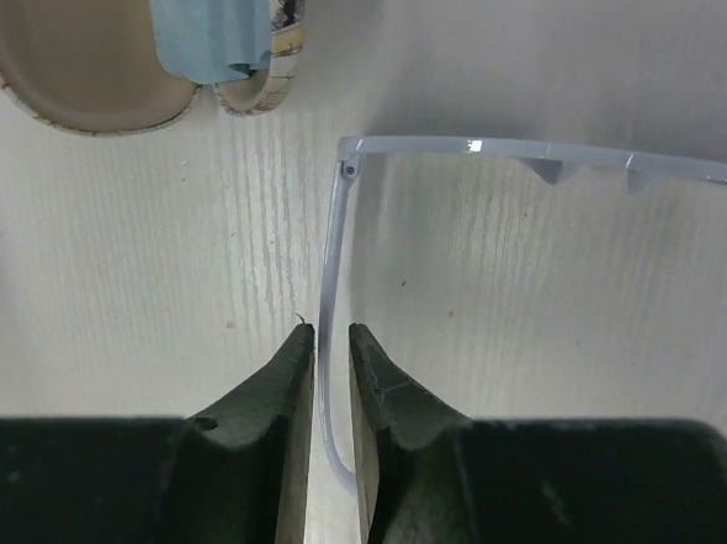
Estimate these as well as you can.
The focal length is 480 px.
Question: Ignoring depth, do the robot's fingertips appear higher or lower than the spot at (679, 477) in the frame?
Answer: Higher.

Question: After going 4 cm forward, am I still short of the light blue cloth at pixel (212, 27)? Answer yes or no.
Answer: Yes.

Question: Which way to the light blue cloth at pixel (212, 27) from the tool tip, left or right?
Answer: Left.

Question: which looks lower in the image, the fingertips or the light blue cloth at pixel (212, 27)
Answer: The fingertips.

